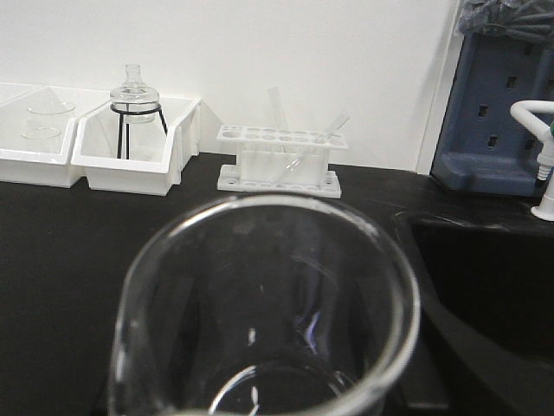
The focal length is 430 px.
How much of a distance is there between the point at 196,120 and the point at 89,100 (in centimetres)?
22.1

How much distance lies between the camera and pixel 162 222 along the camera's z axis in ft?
2.119

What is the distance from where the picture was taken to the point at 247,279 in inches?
4.83

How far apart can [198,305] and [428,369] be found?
59 mm

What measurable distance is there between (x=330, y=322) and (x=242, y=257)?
0.101ft

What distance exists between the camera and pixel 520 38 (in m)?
0.697

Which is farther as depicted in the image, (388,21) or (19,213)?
(388,21)

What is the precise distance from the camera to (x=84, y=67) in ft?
2.784

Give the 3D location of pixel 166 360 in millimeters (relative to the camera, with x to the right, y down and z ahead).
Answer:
(-25, 38, 98)

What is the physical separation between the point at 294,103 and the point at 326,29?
146 millimetres

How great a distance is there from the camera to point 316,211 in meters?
0.119

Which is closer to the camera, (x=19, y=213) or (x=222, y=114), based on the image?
(x=19, y=213)

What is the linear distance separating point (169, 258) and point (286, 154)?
64.6 centimetres

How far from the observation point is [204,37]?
80.4cm

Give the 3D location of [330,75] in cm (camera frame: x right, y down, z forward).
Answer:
(10.3, -22.1, 81.7)

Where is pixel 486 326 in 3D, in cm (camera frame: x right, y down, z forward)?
(37.5, 23.9, 77.4)

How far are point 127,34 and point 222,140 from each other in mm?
300

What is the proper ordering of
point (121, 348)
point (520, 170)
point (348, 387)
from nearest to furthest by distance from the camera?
point (121, 348), point (348, 387), point (520, 170)

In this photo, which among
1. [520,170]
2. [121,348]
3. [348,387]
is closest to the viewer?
[121,348]

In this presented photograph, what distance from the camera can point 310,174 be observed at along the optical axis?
30.09 inches

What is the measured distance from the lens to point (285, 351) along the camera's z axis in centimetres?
12.3

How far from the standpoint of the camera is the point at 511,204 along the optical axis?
0.774 metres
